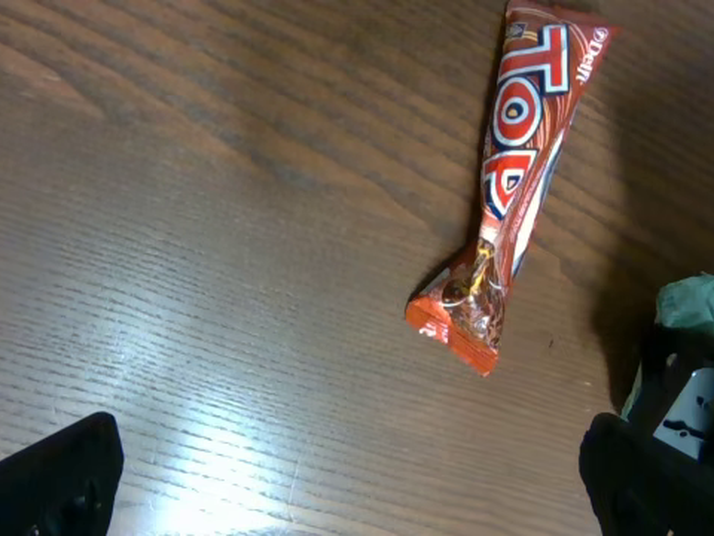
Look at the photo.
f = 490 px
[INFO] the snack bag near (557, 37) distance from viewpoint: 21.4 cm
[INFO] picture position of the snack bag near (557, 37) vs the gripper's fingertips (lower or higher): Higher
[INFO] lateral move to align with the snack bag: 9.3 cm to the right
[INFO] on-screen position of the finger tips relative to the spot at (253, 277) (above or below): Below
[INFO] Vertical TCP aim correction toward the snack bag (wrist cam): Up
